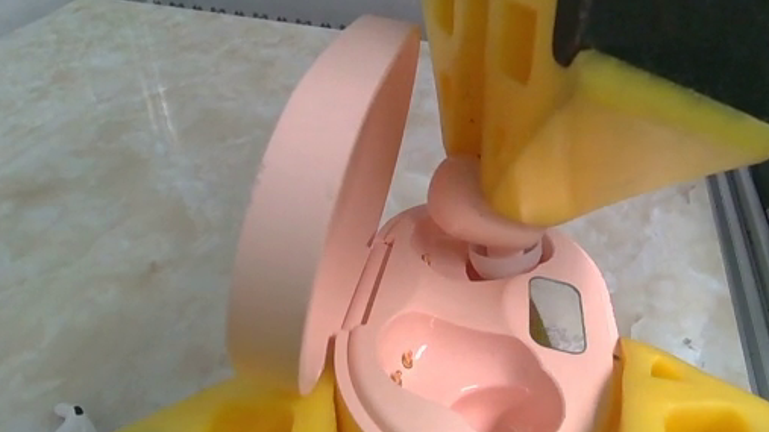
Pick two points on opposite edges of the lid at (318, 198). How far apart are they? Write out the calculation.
True span ≈ 4.6 cm
Edge pixels: (262, 367), (378, 19)
Span in pixels = √((378 - 262)² + (367 - 19)²) = 367 px
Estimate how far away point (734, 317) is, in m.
0.367
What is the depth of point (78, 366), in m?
0.309
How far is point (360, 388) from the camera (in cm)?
7.2
